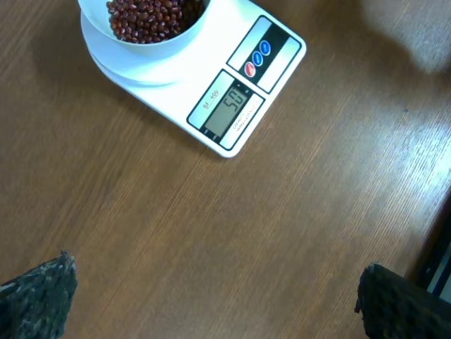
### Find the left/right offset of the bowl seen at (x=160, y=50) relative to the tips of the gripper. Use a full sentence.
The left/right displacement of the bowl relative to the tool tip is 5.5 cm left.

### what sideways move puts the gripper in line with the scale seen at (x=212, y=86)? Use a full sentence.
Lining my fingers up with the scale takes a sideways move of 1.0 cm left.

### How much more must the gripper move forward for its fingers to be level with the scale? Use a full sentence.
Only counting the approach direction, the scale is forward of the fingertip plane by 24.8 cm.

